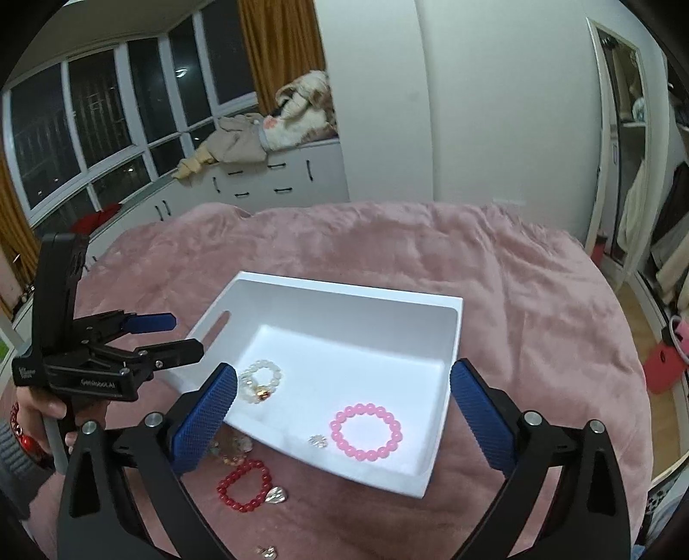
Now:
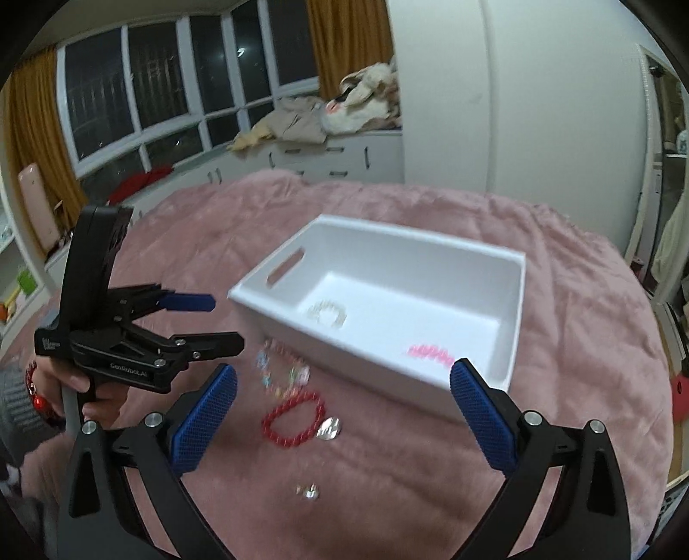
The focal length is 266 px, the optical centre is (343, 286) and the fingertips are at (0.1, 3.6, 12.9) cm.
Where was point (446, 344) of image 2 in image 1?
[383, 401]
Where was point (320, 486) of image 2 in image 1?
[277, 547]
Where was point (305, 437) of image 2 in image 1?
[258, 503]
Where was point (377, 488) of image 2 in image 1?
[327, 547]
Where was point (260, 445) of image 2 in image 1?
[220, 509]
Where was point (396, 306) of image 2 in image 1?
[331, 360]
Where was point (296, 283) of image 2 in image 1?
[229, 343]
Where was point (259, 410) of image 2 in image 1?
[214, 477]
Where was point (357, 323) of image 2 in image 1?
[292, 385]
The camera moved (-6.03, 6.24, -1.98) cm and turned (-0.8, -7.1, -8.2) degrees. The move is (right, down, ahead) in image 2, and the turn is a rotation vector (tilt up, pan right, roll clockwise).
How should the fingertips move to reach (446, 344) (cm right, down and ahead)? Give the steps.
In image 1: (383, 401)
Lens distortion: small
With the camera's turn undone = (383, 401) rotated by (0.8, 7.1, 8.2) degrees = (400, 406)
Parallax in y = 406 - 344 = 62 px
Pixels from centre = 406 - 286 = 120 px
Depth = (focal length · move down - pixels from centre · move ahead) / parallax = (266 · 6.24 - 120 · (-1.98)) / 62 = (1659.84 - (-237.6)) / 62 = 1897.44 / 62 = 30.6 cm
Right of the camera ≈ 12.7 cm
Down from the camera ≈ 7.2 cm
From the fingertips = (right, down, depth) - fingertips = (12.7, 7.2, 30.6) - (0.1, 3.6, 12.9) = (12.6, 3.6, 17.7) cm
Would closing now pinch that exact spot? no
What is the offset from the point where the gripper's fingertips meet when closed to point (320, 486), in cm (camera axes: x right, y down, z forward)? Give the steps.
In image 1: (277, 547)
Lens distortion: too large to triangulate
Depth ≈ 19.2 cm
Right of the camera ≈ -2.2 cm
Down from the camera ≈ 18.3 cm
From the fingertips = (right, down, depth) - fingertips = (-2.2, 18.3, 19.2) - (0.1, 3.6, 12.9) = (-2.3, 14.7, 6.3) cm
Would closing now pinch that exact spot? no
